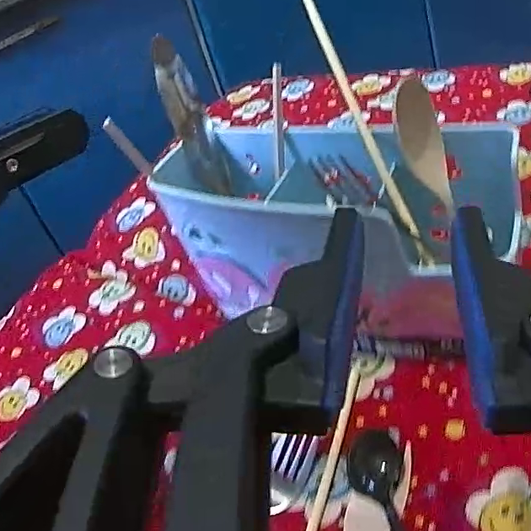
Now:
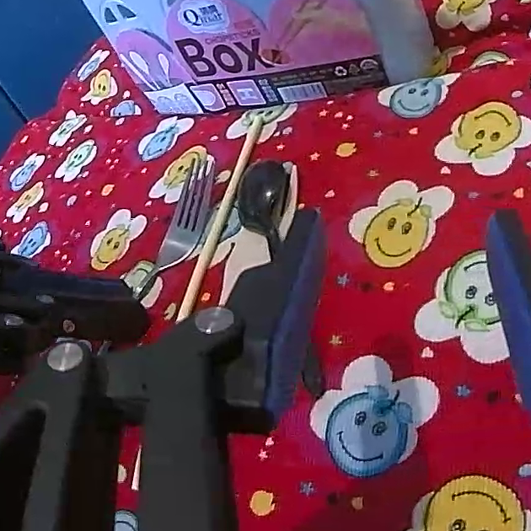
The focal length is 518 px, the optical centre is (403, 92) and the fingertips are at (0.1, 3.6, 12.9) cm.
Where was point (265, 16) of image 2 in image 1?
[383, 294]
